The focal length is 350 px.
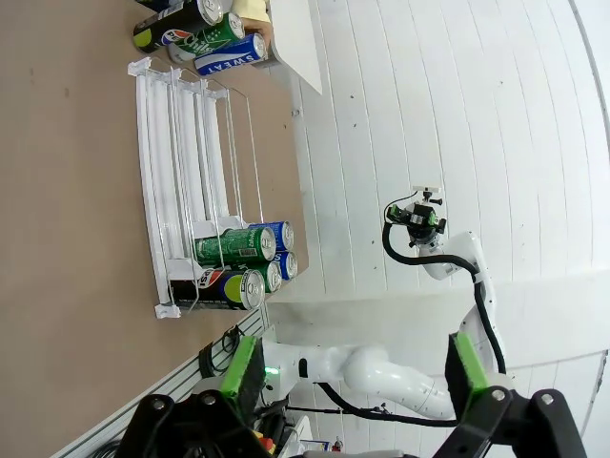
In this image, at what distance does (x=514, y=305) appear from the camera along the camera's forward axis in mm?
1682

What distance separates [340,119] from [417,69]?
0.539 metres

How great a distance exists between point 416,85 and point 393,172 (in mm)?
516

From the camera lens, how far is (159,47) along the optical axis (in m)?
0.446

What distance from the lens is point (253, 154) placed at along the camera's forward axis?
2.606 feet

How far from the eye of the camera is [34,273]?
28.3 cm

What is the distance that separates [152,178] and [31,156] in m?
0.197

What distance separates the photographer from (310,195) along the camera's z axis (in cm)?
203.2

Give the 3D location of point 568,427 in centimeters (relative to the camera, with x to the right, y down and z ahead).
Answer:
(7.2, 5.3, 6.3)

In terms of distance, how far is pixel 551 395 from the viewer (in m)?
0.076

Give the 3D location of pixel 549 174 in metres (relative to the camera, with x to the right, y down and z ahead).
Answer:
(1.357, -0.329, 1.558)

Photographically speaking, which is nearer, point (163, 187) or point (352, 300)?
point (163, 187)

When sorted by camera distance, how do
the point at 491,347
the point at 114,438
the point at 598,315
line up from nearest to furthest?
the point at 114,438
the point at 491,347
the point at 598,315

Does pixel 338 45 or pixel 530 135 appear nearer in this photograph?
pixel 530 135

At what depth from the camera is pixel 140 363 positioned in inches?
16.44

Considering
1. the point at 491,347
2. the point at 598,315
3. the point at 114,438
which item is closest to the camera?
the point at 114,438

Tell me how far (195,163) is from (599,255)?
6.987 feet

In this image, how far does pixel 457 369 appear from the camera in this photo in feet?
0.381

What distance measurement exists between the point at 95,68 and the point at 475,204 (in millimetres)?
1811

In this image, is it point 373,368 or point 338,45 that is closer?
point 373,368

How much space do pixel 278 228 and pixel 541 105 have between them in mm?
1823

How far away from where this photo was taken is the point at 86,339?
0.340 m

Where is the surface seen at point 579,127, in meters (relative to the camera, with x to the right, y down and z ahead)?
(1.577, -0.607, 1.459)
